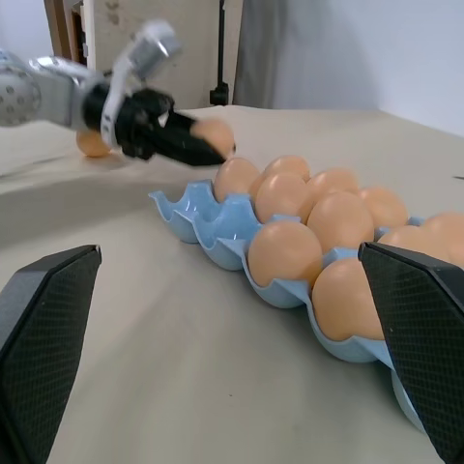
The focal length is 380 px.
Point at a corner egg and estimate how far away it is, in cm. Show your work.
Position in the image: (283, 250)
Endpoints: (247, 254), (322, 252)
Apparent span = sqrt((322 - 247)**2 + (254 - 252)**2) = 75 px
Actual span ~ 4.0 cm
Distance = focal length * actual span / apparent span = 380 * 4.0 / 75 = 20.3 cm
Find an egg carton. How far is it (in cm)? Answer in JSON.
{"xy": [225, 226], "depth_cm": 26.1}
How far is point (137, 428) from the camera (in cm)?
15.2
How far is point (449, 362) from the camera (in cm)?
6.7
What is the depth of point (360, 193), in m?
0.275
